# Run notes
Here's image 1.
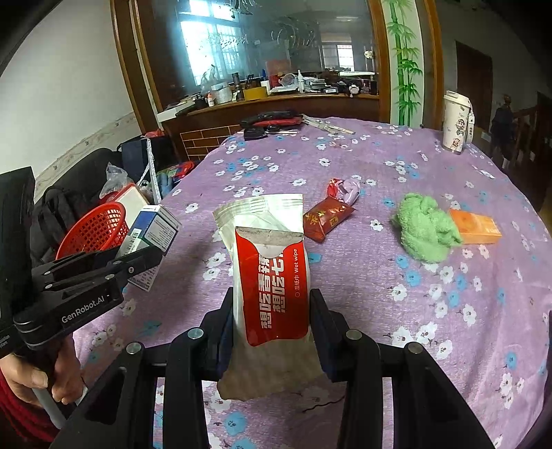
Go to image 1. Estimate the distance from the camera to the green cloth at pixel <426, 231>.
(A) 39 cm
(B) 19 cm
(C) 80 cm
B
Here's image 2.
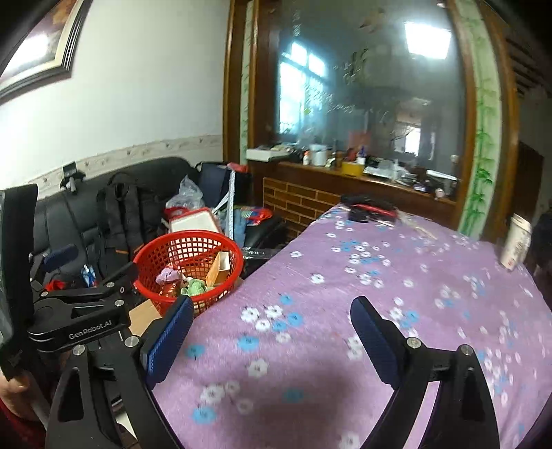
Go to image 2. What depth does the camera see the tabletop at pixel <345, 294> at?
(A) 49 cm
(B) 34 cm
B
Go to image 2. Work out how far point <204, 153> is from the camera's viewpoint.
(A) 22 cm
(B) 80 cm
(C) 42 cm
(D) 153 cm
D
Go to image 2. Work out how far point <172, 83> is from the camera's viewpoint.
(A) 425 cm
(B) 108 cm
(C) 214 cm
B
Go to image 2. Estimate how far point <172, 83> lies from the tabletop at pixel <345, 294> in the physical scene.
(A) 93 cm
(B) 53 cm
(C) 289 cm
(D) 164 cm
D
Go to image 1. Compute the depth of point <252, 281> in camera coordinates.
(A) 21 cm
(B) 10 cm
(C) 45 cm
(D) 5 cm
B
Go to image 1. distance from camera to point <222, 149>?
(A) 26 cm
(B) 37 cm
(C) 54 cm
C
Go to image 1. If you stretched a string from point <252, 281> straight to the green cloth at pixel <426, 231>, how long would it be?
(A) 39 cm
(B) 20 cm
B
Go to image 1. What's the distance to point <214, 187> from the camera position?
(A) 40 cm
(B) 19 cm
A
